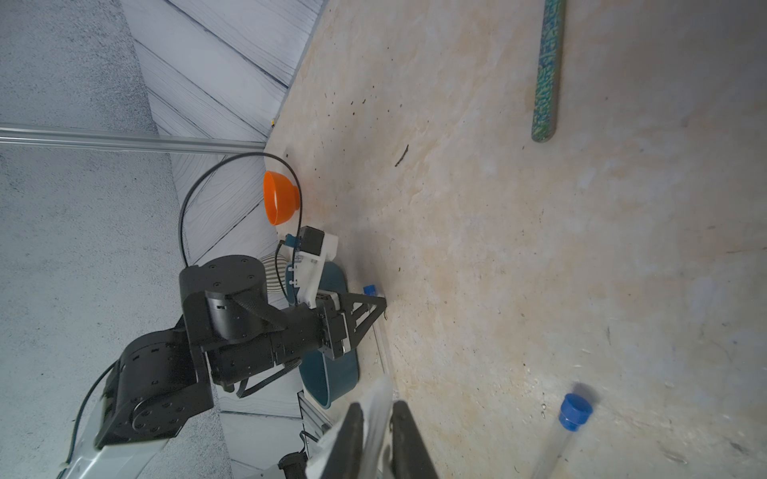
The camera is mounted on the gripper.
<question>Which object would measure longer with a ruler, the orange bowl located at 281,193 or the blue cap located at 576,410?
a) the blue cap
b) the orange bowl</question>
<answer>b)</answer>
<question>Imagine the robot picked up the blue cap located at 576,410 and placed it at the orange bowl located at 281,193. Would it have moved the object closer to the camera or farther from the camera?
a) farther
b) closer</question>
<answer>a)</answer>
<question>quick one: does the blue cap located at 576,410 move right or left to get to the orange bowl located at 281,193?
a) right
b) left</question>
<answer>b)</answer>
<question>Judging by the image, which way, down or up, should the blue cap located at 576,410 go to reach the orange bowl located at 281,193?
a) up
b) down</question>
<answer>a)</answer>
